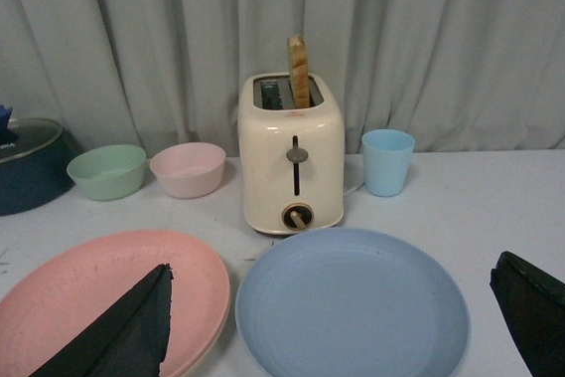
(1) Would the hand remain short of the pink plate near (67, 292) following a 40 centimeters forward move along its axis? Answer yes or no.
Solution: no
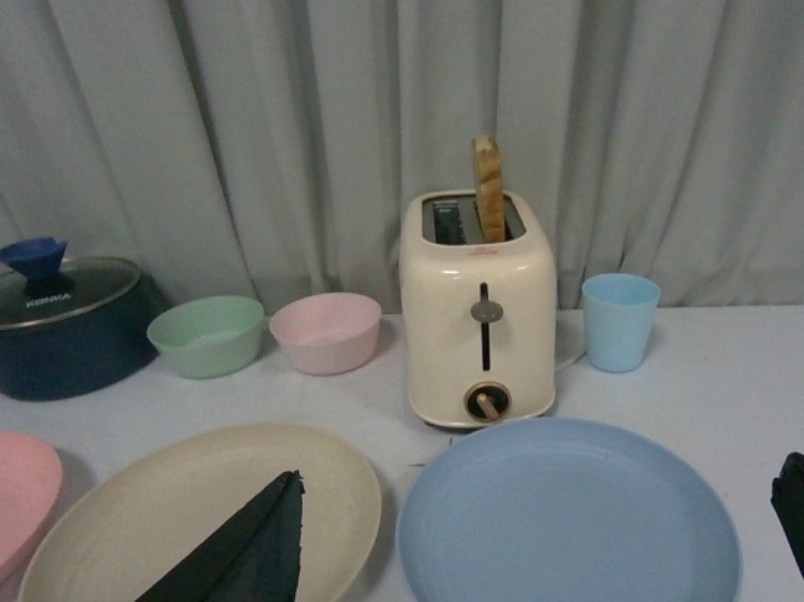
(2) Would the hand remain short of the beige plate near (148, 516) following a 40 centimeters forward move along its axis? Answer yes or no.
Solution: no
